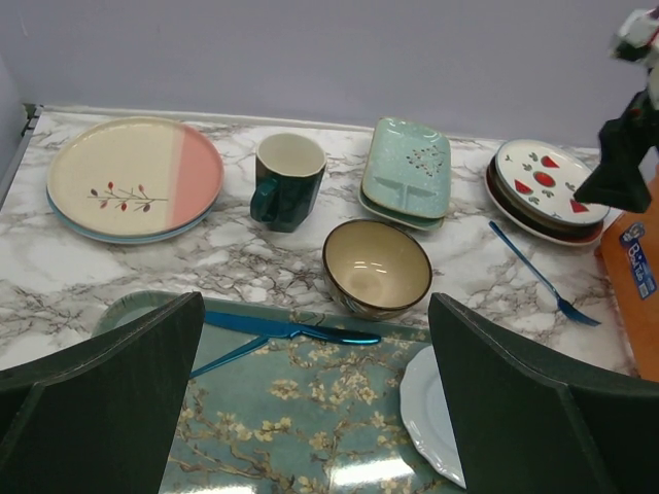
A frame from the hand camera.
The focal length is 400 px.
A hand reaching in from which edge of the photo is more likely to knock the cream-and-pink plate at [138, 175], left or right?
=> left
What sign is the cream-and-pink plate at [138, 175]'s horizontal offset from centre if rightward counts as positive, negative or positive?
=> negative
